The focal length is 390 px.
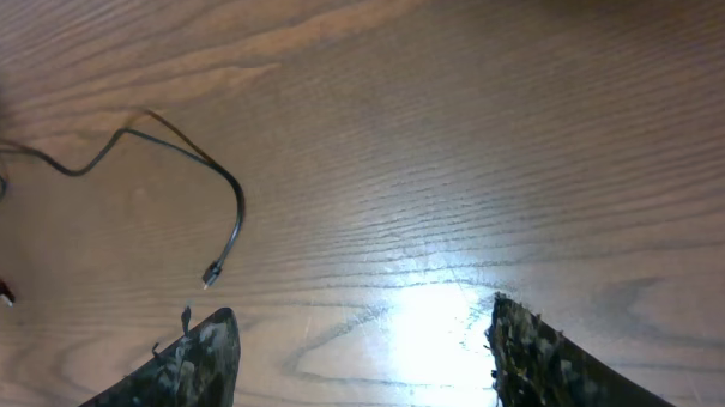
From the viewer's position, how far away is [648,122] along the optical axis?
205 mm

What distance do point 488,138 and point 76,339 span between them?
1.476 ft

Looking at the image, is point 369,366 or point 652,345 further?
point 369,366

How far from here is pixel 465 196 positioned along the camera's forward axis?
24.3cm

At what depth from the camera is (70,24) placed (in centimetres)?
30.8

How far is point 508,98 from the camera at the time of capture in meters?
0.22

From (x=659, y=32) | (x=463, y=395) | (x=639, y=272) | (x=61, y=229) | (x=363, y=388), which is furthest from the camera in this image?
(x=61, y=229)

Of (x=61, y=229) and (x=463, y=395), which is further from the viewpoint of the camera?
(x=61, y=229)

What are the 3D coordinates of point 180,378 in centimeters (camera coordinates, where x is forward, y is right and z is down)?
(6.5, -3.1, 3.0)

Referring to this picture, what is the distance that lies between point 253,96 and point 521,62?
17.4cm

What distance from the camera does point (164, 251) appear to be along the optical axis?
331mm

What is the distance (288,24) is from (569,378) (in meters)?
0.25

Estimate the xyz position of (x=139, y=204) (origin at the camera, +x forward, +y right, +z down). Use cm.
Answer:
(32.8, -19.1, 0.1)

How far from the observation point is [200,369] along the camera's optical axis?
0.07 meters

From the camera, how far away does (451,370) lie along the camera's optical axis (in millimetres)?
272

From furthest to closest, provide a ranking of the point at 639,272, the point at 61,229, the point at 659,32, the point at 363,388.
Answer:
1. the point at 61,229
2. the point at 363,388
3. the point at 639,272
4. the point at 659,32

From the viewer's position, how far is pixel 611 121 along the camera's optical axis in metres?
0.21

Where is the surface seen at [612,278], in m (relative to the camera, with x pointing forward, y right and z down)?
(0.227, 0.145, 0.044)

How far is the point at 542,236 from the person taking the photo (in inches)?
9.20

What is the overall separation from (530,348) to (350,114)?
0.667ft

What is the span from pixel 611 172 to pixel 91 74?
38.3 centimetres

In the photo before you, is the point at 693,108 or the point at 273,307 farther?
the point at 273,307

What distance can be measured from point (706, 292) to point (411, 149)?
18.0 centimetres
